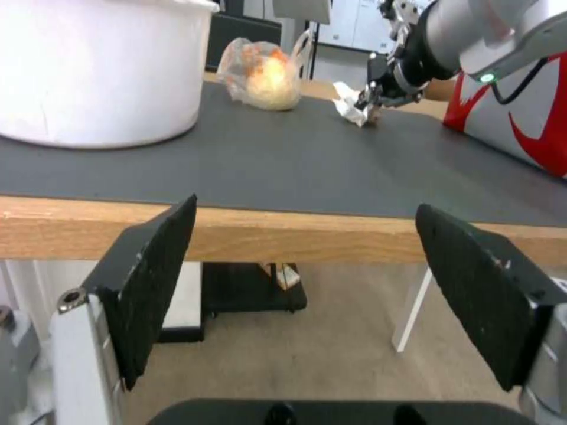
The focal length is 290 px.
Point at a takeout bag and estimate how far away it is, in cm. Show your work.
Pixel: (258, 74)
Edges: (222, 56), (299, 72)
Span in pixels = √((299 - 222)² + (72 - 56)²) = 79 px
Real span ≈ 11.3 cm
Depth = focal length · real span / span in pixels = 290 · 11.3 / 79 = 41.5 cm
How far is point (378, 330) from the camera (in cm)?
128.4
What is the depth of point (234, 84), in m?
0.401
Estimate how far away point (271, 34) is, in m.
0.646
